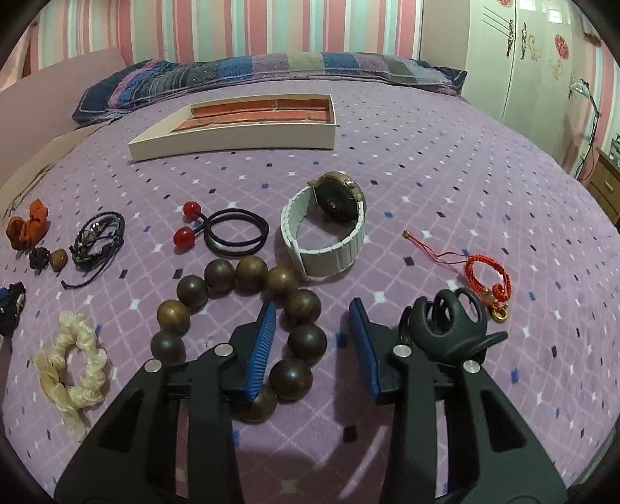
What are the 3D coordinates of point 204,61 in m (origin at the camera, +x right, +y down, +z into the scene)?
(-0.738, -1.304, 1.191)

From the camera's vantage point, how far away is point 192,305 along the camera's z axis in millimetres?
122

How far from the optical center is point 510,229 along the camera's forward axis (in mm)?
183

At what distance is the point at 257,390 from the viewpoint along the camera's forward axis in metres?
0.069

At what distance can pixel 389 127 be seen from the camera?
1.257 feet

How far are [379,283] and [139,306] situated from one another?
0.156 meters

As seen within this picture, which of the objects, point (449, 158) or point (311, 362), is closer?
point (311, 362)

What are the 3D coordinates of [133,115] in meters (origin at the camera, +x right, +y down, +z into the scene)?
(-0.712, -0.531, 0.665)

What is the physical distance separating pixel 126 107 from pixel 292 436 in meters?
1.421

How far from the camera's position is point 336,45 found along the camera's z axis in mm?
1215

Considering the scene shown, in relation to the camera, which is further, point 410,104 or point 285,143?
point 410,104

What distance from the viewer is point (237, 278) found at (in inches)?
5.29

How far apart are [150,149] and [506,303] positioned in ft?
1.494

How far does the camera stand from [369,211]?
0.194 m

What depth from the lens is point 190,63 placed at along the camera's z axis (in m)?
1.178

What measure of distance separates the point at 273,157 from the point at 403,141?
0.685ft

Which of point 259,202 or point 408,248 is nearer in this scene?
point 408,248

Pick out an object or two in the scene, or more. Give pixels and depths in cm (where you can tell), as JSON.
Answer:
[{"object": "cream flower scrunchie", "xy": [73, 372]}, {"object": "white watch", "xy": [329, 229], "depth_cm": 17.7}, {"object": "red cord bracelet", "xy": [486, 275]}, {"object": "white wardrobe", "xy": [522, 58]}, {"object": "wooden bead bracelet", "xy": [248, 306]}, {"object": "wooden bedside cabinet", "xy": [607, 182]}]
